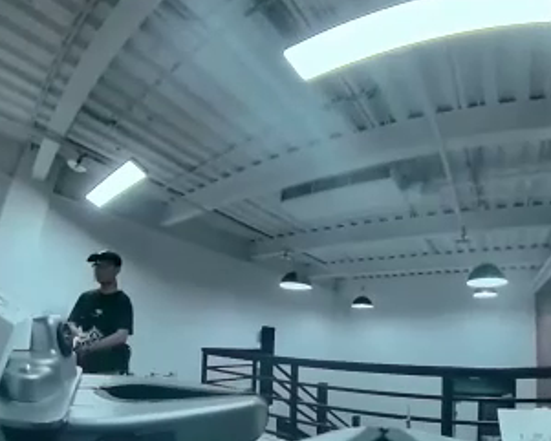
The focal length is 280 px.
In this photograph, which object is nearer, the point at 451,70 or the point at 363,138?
the point at 451,70

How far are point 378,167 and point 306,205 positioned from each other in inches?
38.88

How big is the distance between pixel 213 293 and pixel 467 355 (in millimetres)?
5502

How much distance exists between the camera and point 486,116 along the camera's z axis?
5.710 ft

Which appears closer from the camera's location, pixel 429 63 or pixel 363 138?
pixel 429 63

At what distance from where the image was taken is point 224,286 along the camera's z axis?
204.05 inches

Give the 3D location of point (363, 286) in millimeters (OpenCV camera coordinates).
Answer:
(2009, 1523, 6173)

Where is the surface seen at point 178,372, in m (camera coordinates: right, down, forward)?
(-1.687, 2.274, 4.170)

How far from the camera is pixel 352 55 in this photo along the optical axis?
1.229m

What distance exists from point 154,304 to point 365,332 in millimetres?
4449

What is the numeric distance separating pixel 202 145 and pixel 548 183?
3952 millimetres

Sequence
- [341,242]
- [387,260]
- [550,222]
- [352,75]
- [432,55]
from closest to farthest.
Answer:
[432,55], [352,75], [550,222], [341,242], [387,260]

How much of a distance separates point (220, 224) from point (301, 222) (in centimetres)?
147.7

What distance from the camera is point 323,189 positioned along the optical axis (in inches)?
120.26

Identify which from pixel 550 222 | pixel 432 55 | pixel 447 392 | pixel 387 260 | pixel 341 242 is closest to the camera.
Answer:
pixel 447 392

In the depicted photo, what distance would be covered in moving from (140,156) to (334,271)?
166.56 inches

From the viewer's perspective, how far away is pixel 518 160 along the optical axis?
6.985 feet

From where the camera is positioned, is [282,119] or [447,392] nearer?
[447,392]

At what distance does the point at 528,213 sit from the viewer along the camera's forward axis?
8.744 feet

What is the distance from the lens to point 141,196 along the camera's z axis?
444.8 cm

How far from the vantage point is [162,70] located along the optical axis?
230.0cm

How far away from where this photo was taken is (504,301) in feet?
14.726

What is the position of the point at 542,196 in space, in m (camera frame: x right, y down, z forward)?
(3.251, -0.526, 2.471)
